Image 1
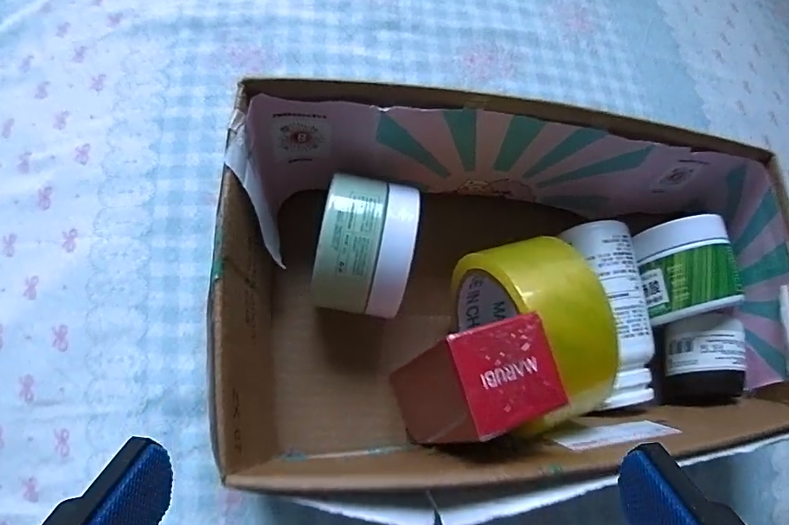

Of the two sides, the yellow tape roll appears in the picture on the right.
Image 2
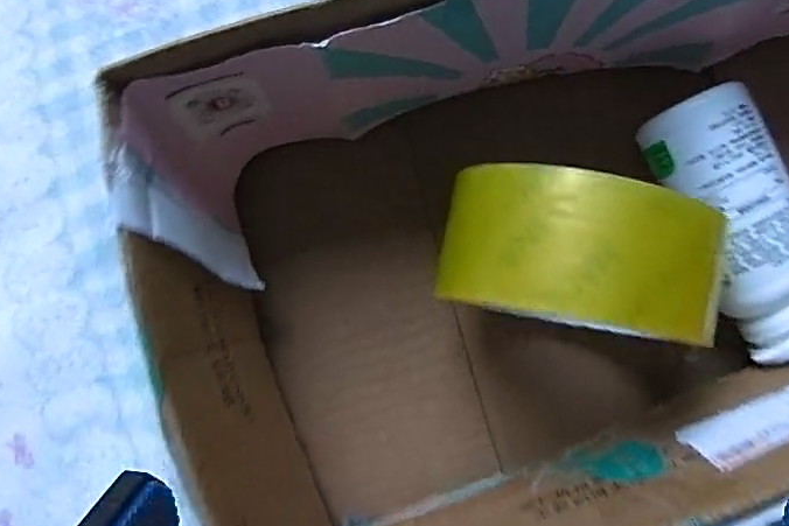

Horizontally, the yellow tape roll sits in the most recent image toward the right.
